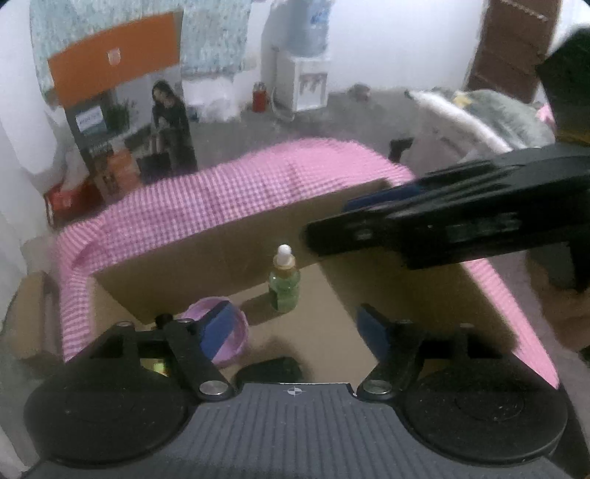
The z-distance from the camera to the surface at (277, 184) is 0.40 m.
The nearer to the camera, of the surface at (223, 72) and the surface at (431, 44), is the surface at (223, 72).
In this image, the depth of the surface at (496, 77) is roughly 1.82 m.
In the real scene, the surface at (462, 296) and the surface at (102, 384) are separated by 0.26 m, point to point.
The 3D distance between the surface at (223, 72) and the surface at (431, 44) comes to 1.74 m.
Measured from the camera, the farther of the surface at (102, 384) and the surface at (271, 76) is the surface at (271, 76).
